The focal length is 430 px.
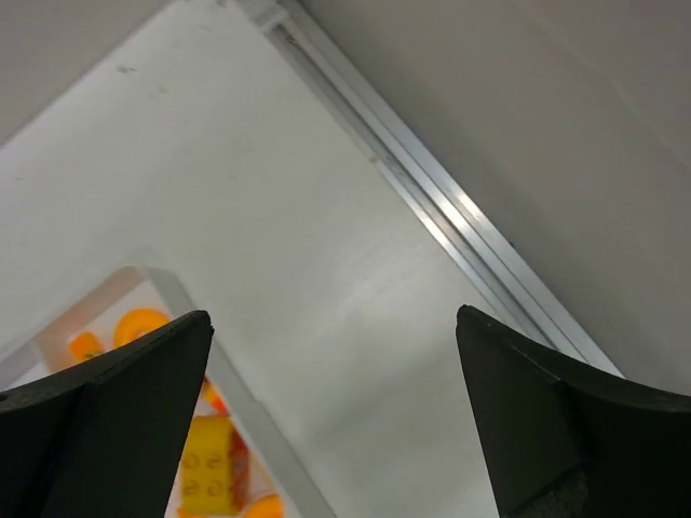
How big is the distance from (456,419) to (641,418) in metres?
0.251

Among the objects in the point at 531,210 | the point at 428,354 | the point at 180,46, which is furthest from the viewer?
the point at 180,46

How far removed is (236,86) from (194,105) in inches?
1.51

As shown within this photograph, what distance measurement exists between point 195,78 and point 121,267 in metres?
0.166

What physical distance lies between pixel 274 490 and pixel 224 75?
32.1 cm

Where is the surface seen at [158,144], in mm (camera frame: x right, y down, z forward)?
(-157, -98, 350)

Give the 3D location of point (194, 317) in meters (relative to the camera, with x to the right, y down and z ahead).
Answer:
(-0.048, 0.018, 0.135)

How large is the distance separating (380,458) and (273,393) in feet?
0.289

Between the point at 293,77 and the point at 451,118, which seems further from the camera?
the point at 293,77

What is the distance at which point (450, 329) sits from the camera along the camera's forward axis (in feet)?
0.970

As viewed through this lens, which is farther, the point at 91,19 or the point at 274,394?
the point at 91,19

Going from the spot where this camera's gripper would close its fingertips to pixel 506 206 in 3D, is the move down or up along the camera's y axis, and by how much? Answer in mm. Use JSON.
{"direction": "up", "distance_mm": 55}

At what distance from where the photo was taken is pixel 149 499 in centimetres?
10.3

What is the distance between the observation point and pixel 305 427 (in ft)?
0.999

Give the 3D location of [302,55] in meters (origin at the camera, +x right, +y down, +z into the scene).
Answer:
(-0.036, -0.167, 0.343)

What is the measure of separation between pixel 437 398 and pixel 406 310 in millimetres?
64

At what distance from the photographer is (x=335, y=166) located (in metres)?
0.323

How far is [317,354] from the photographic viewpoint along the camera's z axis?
309 millimetres

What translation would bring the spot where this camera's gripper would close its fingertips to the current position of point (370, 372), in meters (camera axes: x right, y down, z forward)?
(0.021, 0.059, 0.152)

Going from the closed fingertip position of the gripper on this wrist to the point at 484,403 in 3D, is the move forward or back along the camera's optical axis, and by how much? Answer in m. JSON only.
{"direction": "back", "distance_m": 0.030}

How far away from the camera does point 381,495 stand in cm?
29.1

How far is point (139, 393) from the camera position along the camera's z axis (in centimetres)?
9.8

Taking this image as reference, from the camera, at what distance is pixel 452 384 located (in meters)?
0.291

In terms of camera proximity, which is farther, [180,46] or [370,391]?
[180,46]

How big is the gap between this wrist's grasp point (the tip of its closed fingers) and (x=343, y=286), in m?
0.162

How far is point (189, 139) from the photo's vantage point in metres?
0.346

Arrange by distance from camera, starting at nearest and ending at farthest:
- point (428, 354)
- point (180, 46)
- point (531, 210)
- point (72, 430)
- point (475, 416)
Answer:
point (72, 430) < point (475, 416) < point (531, 210) < point (428, 354) < point (180, 46)
